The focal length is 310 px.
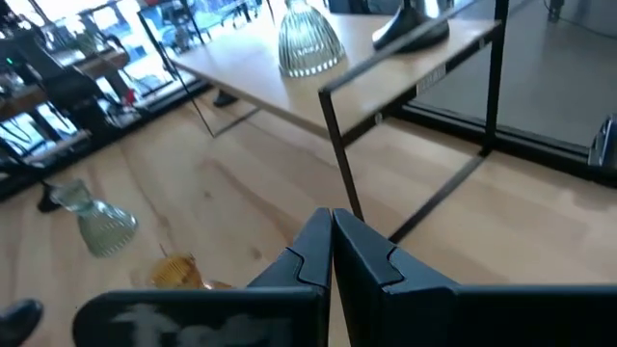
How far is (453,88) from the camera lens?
45.7cm

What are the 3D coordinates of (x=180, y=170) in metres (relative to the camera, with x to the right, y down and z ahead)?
(-0.210, -0.004, 0.521)

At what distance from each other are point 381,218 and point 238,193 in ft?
0.66

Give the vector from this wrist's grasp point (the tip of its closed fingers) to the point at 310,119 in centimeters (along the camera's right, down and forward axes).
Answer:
(-0.8, -5.8, 12.4)

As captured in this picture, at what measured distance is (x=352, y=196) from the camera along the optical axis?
0.24 metres

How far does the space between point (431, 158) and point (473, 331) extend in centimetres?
37.3

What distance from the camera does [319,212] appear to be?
10.2cm

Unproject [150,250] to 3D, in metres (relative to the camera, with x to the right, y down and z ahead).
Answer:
(-0.197, 0.098, 0.393)

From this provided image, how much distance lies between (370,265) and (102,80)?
846 mm

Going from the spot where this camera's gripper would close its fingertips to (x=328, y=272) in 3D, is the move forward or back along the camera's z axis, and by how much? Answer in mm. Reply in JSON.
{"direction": "back", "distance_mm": 45}

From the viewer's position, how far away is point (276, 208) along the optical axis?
1.277ft

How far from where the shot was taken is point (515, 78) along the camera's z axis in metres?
2.00

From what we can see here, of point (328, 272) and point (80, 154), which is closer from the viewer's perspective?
point (328, 272)

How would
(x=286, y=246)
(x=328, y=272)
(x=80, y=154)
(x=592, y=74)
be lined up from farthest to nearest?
(x=592, y=74) > (x=80, y=154) > (x=286, y=246) > (x=328, y=272)

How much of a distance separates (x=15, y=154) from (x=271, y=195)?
0.56 metres

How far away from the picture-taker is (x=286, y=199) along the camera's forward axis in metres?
0.40

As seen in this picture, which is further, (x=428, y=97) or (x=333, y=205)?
(x=428, y=97)

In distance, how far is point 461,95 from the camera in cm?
43.6

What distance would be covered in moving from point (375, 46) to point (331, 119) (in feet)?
0.46

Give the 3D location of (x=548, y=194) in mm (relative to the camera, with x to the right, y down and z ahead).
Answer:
(235, 21, 302)

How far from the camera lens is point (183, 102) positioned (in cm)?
74.9

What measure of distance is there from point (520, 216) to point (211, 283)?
12.24 inches

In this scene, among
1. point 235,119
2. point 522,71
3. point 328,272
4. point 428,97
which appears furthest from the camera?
point 522,71

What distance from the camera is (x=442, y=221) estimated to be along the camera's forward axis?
1.022ft

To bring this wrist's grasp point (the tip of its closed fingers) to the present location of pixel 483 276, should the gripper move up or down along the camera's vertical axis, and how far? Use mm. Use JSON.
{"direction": "down", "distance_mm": 68}

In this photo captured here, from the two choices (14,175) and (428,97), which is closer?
(428,97)

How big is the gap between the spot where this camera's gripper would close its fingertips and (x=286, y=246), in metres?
0.24
